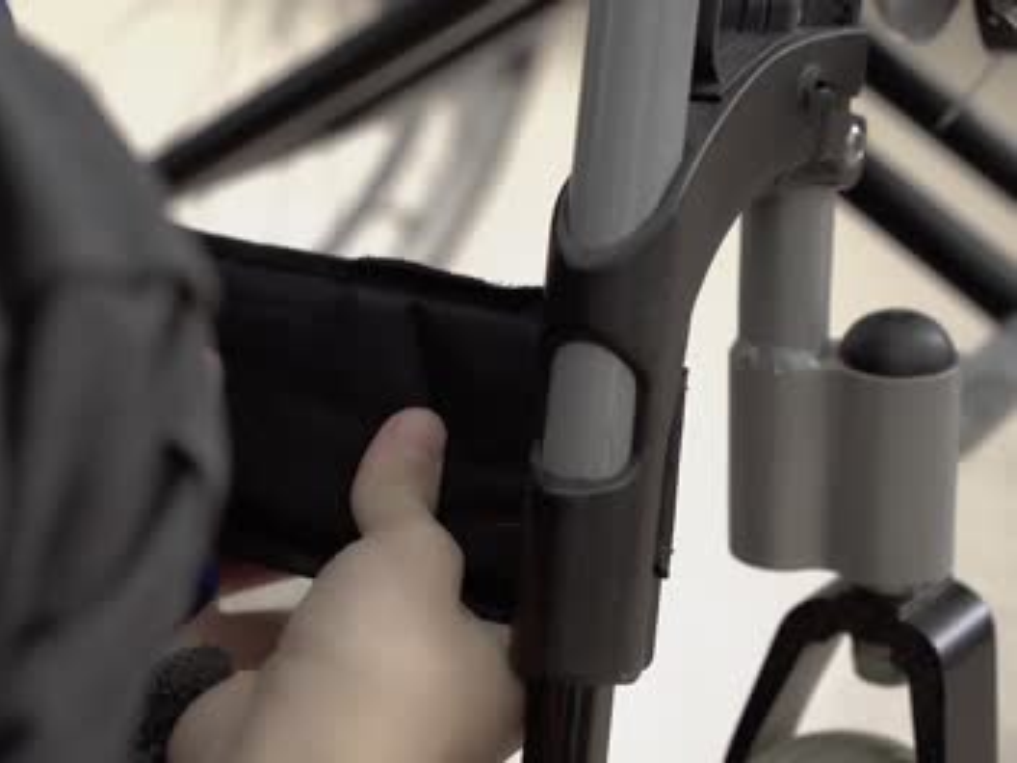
Along its longest axis, the round gray knob measures 2.8 centimeters.
The depth of the black fabric strap at (x=362, y=377) is 64.8 centimeters.
Seen from the camera, the metal rod at (x=787, y=270) lies at a depth of 68.6 centimeters.
Measured in 3D, the distance from the black fabric strap at (x=362, y=377) to the round gray knob at (x=899, y=345) is 13.6 centimeters.
As far as I can tell, the round gray knob is 67.5 centimeters from the camera.
The estimated width of the black fabric strap at (x=362, y=377) is 8.0 centimeters.
